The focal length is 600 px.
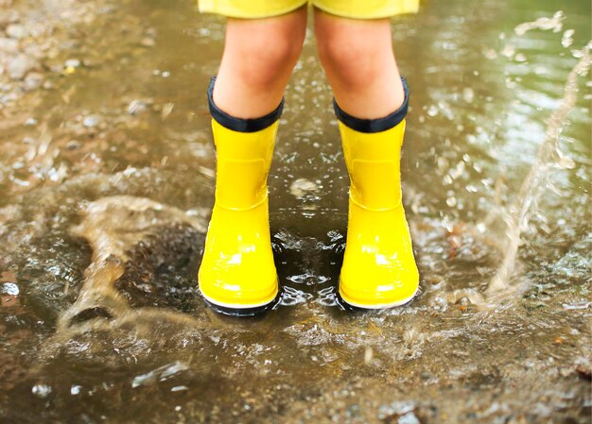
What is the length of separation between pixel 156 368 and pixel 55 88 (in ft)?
4.46

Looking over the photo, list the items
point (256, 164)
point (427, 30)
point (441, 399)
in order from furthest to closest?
point (427, 30) → point (256, 164) → point (441, 399)

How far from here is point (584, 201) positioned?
59.2 inches

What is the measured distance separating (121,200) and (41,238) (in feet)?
0.72

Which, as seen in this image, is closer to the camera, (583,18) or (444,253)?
(444,253)

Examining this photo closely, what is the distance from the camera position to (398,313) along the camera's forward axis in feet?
3.89

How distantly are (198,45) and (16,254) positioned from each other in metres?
1.30

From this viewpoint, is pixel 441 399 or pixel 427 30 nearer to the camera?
pixel 441 399

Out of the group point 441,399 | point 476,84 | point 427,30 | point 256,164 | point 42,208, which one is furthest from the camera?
point 427,30

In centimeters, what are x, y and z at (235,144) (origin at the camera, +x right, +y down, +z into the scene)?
(-12, -13, 117)

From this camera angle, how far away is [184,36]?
2.43 m

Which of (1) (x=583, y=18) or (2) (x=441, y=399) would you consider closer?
(2) (x=441, y=399)

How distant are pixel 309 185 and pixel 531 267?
0.59 metres

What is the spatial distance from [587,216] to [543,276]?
287 millimetres

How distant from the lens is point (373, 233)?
1.24 metres

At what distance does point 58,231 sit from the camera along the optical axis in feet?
4.58

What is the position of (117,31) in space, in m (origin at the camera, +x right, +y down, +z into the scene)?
(-0.73, -0.74, 2.46)

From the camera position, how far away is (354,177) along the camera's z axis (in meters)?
1.24

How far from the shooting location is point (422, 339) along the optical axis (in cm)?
109

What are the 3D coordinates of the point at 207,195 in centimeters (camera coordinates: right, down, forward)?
(-23, -4, 156)

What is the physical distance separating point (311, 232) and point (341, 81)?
17.4 inches

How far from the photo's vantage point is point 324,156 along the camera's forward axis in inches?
67.6

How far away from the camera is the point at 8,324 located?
1.13 metres
